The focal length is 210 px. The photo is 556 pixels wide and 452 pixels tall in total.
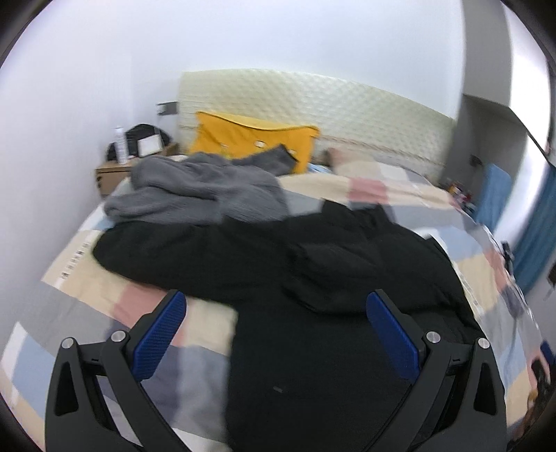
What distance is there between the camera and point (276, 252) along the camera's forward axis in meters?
0.46

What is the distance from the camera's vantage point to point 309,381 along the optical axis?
24.1 cm

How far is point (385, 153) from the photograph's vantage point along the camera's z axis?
109.8cm

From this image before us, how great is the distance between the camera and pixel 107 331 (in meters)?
0.29

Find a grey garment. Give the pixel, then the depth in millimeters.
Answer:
[195,191], 594 millimeters

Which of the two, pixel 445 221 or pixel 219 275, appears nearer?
pixel 219 275

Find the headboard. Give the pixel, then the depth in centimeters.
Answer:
(313, 104), 99.5 centimeters

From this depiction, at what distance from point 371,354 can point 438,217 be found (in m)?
0.74

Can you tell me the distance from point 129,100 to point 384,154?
1.73m

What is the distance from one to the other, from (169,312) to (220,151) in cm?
98.1

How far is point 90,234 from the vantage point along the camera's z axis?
1.581 feet

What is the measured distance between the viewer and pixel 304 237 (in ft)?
1.62

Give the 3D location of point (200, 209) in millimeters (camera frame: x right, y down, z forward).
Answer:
(-208, -57, 575)

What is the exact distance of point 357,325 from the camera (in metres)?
0.32

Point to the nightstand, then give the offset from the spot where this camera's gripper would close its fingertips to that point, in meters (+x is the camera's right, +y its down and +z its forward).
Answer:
[115, 174], offset (-0.880, -0.337, 0.777)

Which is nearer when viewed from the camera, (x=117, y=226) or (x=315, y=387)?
(x=315, y=387)

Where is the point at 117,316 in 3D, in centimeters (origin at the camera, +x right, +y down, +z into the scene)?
(-31.8, 17.8, 31.9)

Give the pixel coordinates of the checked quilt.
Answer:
[70, 299]

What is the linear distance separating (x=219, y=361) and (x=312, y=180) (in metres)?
0.67

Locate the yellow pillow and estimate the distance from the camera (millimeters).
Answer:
(254, 139), 982 millimeters

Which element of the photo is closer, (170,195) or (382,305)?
(382,305)

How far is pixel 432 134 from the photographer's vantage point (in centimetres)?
98.1

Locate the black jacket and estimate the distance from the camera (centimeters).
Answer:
(313,278), 37.5 centimeters
